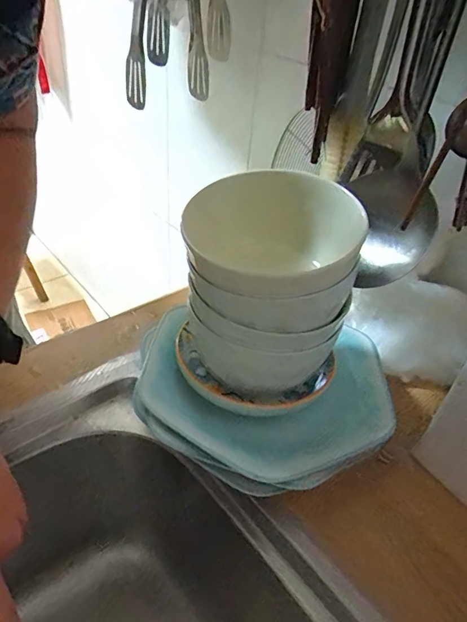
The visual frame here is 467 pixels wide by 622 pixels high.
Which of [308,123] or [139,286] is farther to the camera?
[139,286]

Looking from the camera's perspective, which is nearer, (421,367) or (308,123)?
(421,367)

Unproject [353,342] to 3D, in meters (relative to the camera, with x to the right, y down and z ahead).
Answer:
(0.111, 0.029, 0.406)

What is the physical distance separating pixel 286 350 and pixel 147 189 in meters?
1.067

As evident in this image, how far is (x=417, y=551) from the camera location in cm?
30.5

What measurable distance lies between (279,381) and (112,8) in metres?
1.406

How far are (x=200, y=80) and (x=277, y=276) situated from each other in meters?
0.403

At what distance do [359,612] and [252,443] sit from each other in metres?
0.119

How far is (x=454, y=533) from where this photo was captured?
31.6 cm

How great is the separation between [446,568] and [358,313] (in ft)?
0.777

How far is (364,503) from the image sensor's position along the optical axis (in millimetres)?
328

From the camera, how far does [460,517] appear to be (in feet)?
1.061

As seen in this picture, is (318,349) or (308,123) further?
(308,123)

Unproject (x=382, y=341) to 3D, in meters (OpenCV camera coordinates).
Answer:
(0.149, 0.030, 0.438)

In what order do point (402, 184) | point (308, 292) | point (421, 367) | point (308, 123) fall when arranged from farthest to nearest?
1. point (308, 123)
2. point (421, 367)
3. point (402, 184)
4. point (308, 292)

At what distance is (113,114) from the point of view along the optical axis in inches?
52.38

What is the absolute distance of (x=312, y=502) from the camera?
324mm

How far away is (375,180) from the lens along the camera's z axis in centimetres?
36.5

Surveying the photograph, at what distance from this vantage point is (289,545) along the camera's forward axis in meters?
0.297

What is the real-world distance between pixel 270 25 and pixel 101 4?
0.952m

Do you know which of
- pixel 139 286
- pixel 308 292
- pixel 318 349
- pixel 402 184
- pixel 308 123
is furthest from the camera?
pixel 139 286

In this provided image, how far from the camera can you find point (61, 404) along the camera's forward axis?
0.385m

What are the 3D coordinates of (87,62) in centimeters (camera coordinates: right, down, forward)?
(-46.5, -79.2, 139.3)
